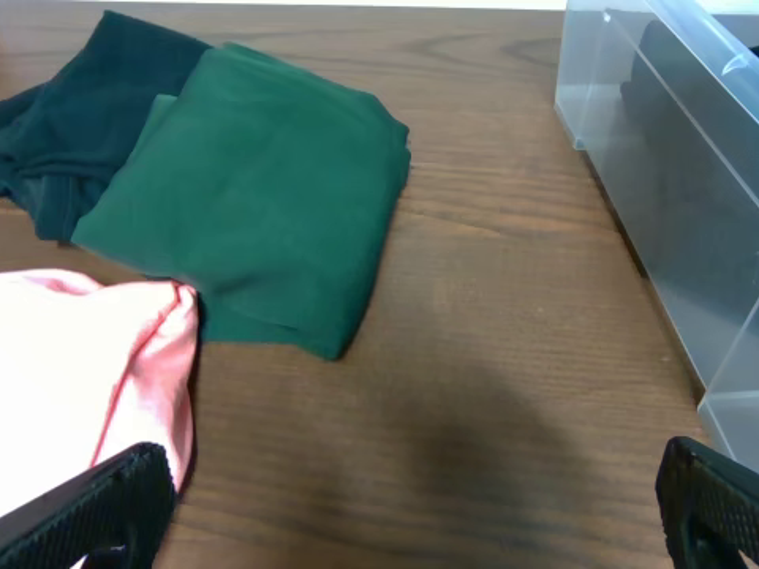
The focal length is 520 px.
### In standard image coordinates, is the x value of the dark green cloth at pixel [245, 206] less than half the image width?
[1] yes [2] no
[1]

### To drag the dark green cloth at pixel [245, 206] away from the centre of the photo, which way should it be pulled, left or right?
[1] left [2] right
[1]

